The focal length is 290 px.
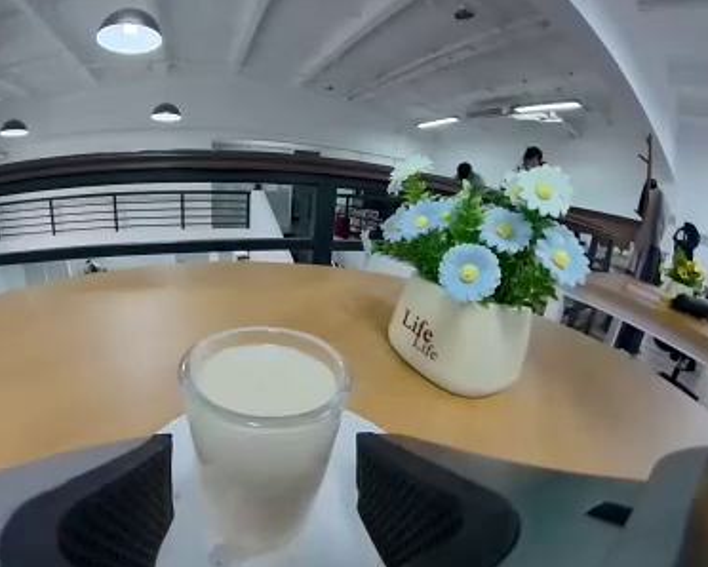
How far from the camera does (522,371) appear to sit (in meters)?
0.287

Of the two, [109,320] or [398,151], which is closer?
[109,320]

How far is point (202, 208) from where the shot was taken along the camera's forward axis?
598.8 cm

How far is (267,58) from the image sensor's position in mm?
4703

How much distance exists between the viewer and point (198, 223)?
19.963ft

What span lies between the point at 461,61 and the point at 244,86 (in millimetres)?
4322

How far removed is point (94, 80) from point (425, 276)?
7.062m

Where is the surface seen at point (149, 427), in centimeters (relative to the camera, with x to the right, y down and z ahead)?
(-11.9, 8.9, 13.2)

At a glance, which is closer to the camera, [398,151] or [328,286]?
[328,286]

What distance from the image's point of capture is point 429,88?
563.8 cm

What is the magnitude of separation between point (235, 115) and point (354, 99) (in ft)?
9.725

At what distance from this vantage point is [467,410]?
21.5 cm

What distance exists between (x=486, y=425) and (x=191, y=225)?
23.438 ft

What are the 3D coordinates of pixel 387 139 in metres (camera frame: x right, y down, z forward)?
(1.000, -3.767, 7.409)

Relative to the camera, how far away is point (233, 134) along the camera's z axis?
18.458 feet

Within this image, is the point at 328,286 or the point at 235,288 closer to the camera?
the point at 235,288

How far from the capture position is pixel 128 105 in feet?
13.815

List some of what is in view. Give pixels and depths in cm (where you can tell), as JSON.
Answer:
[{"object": "cup", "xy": [263, 419]}, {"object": "pot", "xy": [459, 341], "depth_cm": 21.9}]
